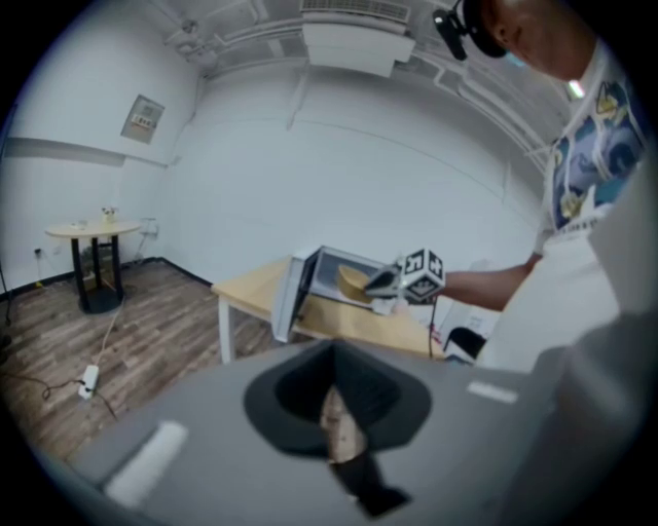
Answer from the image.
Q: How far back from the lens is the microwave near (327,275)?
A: 73 centimetres
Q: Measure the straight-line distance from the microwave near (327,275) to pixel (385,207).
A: 102 centimetres
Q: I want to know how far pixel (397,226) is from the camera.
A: 139 centimetres
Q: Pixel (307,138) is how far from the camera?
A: 131 centimetres
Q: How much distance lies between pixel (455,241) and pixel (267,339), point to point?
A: 210 centimetres
